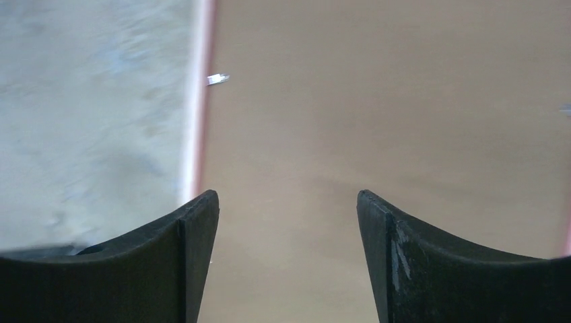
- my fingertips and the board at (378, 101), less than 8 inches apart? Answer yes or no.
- Yes.
